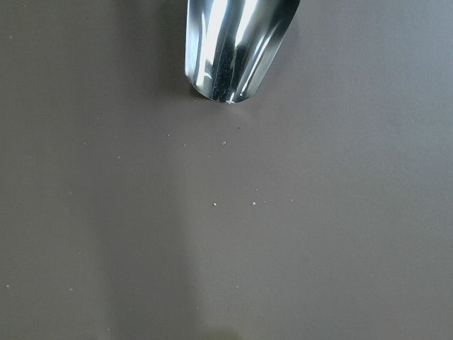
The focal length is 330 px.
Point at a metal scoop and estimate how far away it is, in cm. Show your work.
Location: (233, 49)
Endpoints: (185, 51), (277, 51)
Size in the image = 277 - 185 = 92 px
True size ≈ 8.4 cm
Depth = focal length * true size / size in the image = 330 * 8.4 / 92 = 30.1 cm
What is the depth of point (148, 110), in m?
0.323
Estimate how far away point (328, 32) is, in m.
0.317
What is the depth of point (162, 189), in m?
0.328
